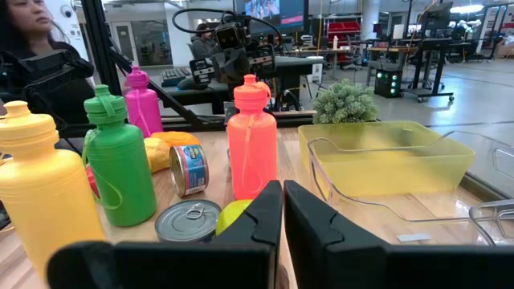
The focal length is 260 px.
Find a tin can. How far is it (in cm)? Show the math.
Pixel: (188, 160)
Edge pixels: (186, 145), (192, 192)
Apparent size = √((192 − 186)² + (192 − 145)²) = 47 px
True size ≈ 7.7 cm
Distance = focal length × true size / apparent size = 260 × 7.7 / 47 = 42.6 cm
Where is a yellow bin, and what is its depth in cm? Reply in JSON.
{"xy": [382, 157], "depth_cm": 39.7}
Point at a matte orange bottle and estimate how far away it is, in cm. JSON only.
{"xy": [45, 189], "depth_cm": 24.9}
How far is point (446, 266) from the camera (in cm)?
3.6
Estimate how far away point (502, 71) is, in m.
5.227
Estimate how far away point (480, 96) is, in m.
4.186
